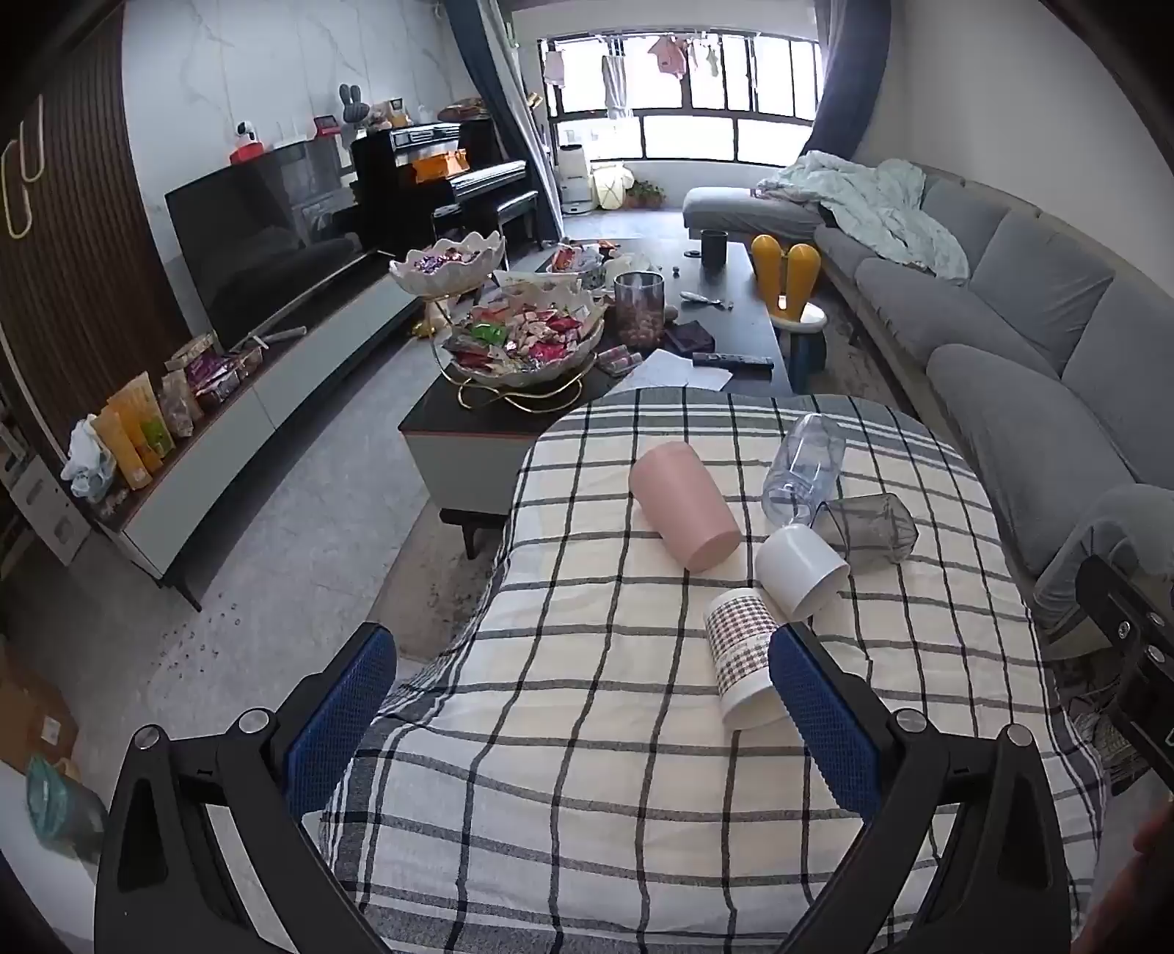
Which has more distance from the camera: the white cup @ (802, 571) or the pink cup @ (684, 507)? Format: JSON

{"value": "pink cup"}

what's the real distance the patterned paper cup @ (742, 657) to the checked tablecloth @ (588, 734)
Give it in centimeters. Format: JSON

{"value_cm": 13.0}

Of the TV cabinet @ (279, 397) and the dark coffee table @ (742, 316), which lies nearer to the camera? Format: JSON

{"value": "dark coffee table"}

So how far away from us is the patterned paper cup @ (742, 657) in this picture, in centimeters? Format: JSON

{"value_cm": 28.3}

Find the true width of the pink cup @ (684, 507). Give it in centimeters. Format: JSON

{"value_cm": 7.0}

